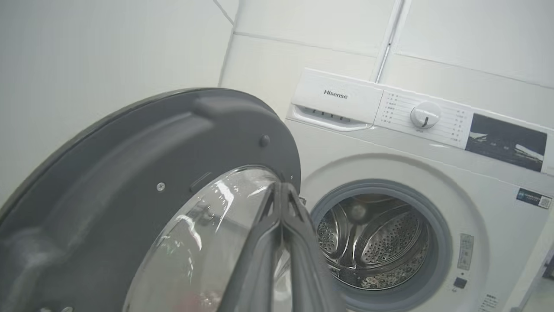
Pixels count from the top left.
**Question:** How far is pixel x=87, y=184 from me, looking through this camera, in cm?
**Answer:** 10.5

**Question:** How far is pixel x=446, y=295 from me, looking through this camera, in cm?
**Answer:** 43.3

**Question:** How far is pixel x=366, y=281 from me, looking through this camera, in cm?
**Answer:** 52.6

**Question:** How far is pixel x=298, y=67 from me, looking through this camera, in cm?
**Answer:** 77.7

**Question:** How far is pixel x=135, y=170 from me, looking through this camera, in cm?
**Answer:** 11.5

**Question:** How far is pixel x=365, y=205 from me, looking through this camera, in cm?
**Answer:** 49.0

